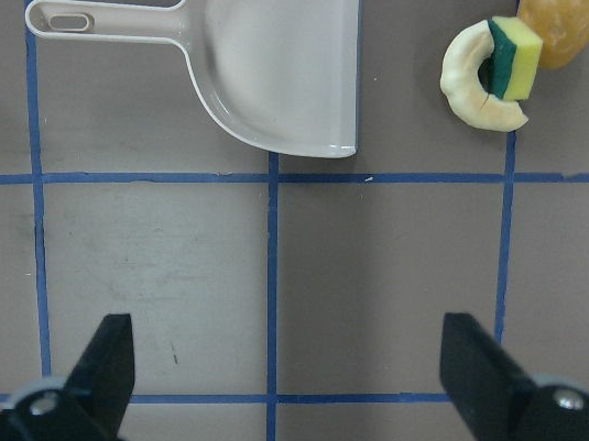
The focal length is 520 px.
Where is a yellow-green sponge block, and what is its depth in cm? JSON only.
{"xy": [517, 44], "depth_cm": 44.8}
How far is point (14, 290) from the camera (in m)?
0.533
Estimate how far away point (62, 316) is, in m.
0.536
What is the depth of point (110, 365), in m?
0.121
